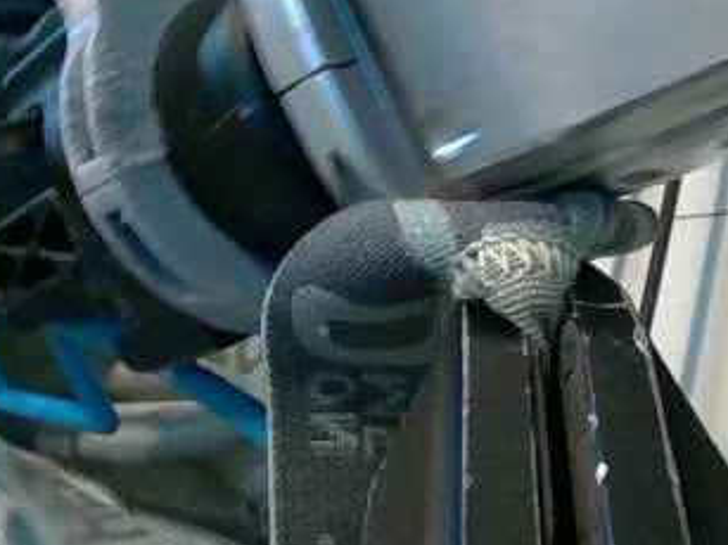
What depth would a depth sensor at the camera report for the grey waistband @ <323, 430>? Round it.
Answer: The depth is 5 in.
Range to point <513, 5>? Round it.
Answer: I'd say 4 in.
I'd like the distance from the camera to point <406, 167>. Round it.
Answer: Close to 5 in.
